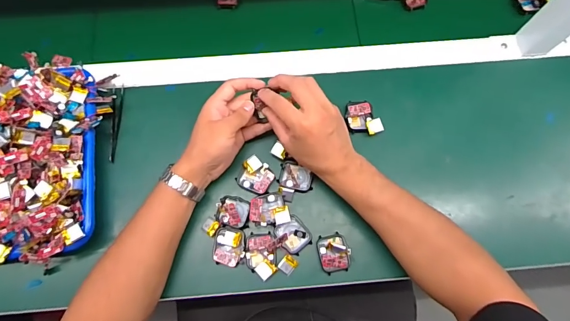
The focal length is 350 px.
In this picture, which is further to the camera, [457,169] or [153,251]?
[457,169]

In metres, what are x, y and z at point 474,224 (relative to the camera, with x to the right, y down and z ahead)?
(0.249, 0.084, 0.464)

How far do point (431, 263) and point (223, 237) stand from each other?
0.248m

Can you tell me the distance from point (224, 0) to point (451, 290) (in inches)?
19.94

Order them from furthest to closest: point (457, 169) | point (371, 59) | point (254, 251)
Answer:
1. point (371, 59)
2. point (457, 169)
3. point (254, 251)

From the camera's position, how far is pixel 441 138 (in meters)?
0.508

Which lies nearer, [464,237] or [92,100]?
[464,237]

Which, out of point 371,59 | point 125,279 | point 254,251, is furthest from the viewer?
point 371,59

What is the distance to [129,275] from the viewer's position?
1.243 ft

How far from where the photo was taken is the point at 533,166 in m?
0.484

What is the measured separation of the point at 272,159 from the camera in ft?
1.577

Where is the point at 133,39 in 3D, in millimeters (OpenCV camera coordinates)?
(-235, -188, 548)

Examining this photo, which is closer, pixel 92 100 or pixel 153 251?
pixel 153 251

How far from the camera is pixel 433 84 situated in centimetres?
53.7

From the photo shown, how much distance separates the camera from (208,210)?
0.465 metres

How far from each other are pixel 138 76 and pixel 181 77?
0.062 metres

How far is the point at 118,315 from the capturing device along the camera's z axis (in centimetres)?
37.3

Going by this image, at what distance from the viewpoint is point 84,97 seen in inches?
18.49

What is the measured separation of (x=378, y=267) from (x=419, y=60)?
12.49 inches

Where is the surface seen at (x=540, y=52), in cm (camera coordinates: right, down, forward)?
(37.3, -15.8, 51.5)

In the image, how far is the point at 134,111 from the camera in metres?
0.505

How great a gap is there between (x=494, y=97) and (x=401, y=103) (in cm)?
13.7

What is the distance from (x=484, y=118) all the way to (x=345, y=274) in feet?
0.998
